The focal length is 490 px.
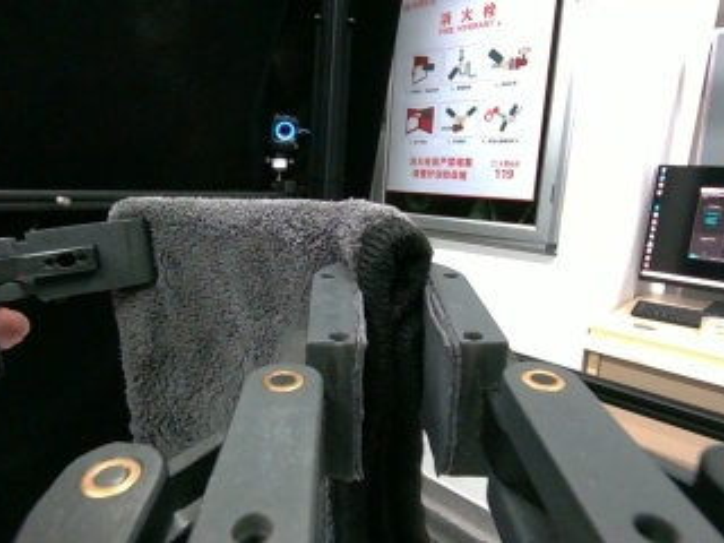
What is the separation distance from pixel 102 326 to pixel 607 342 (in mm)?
1268

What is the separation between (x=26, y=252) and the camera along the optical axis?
0.535ft

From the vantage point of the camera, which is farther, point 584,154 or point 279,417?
point 584,154

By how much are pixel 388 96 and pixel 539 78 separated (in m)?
0.48

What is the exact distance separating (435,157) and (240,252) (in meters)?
1.39

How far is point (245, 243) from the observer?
0.15 metres

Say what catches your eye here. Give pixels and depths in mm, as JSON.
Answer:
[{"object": "towel", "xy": [238, 306], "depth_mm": 157}]

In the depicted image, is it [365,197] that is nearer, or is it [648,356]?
[648,356]

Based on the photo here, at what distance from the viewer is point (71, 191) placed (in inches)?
39.14

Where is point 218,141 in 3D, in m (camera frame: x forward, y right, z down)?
(1.281, -0.380, -0.344)

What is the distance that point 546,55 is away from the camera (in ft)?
4.07

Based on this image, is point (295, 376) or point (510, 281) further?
point (510, 281)

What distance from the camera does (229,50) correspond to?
1.25 meters

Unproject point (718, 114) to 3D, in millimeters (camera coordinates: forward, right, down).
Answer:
(1582, 1120, -495)

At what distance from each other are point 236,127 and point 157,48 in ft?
0.89

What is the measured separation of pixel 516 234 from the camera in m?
1.34

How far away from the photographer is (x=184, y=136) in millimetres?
1208

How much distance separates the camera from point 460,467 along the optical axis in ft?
0.27
